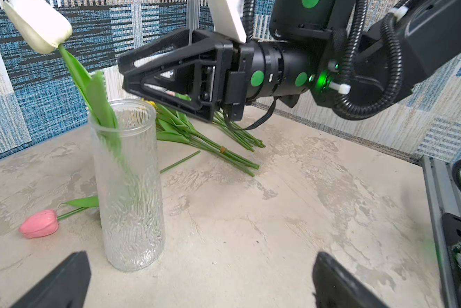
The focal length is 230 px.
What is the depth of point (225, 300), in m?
0.290
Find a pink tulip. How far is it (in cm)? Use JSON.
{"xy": [41, 224], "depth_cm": 33.3}
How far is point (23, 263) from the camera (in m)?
0.312
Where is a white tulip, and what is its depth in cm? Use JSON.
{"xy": [43, 26], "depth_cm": 16.8}
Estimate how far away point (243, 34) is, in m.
0.203
